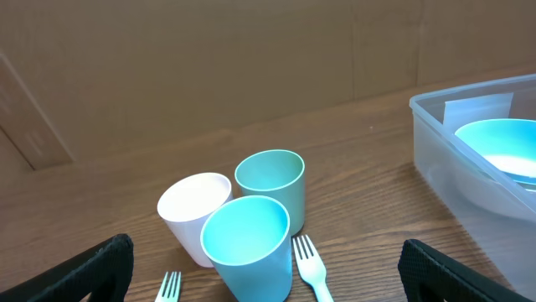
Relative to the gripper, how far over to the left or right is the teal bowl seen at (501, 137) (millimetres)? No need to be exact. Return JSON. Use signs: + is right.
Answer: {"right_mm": 285}
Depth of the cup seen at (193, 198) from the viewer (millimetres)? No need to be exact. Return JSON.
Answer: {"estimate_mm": 302}
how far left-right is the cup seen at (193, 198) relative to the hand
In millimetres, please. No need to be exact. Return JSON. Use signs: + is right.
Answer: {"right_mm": -84}
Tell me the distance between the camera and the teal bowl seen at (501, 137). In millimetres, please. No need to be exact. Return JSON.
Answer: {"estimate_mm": 330}
